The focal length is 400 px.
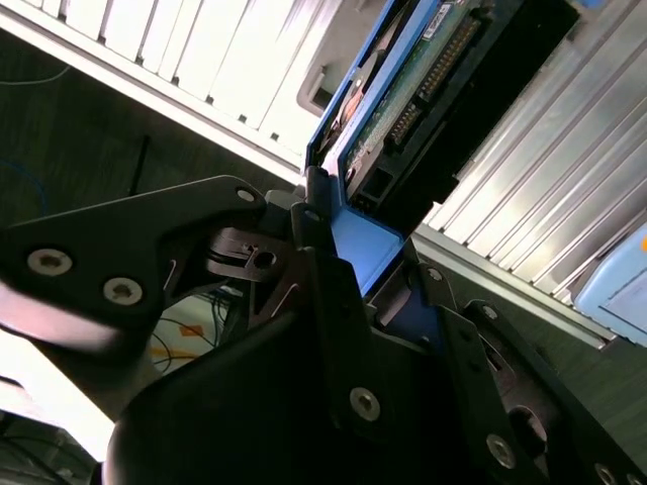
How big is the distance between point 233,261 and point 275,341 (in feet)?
0.12

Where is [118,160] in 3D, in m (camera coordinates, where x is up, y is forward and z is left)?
(0.268, 1.330, 0.682)

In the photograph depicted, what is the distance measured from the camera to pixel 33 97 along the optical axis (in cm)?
123.1

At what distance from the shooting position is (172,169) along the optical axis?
1342 millimetres

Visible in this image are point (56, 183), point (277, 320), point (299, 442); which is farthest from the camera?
point (56, 183)

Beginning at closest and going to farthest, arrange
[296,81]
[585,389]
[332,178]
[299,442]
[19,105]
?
[299,442], [332,178], [296,81], [19,105], [585,389]

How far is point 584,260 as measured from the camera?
528 mm

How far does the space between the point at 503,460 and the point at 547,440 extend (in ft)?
0.11

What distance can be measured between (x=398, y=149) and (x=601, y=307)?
1.756 feet

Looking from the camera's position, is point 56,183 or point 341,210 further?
point 56,183

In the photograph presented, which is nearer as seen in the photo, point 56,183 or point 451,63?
point 451,63

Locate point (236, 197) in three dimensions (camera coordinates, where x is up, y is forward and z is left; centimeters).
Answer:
(1.1, 10.7, 2.3)

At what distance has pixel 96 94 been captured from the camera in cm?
122.3

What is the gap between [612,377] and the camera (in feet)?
6.08

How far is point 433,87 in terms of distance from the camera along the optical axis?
0.12 meters

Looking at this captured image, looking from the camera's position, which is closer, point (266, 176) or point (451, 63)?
point (451, 63)

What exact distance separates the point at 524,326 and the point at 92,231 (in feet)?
6.23

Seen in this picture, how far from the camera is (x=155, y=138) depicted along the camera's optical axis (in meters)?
1.29

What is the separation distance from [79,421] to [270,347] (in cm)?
3.4

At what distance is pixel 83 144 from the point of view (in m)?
1.30

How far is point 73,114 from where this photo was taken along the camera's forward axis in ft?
4.12

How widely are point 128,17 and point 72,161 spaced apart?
1142 mm

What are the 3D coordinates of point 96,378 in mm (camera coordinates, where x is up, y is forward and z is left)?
(-23, 67, 38)
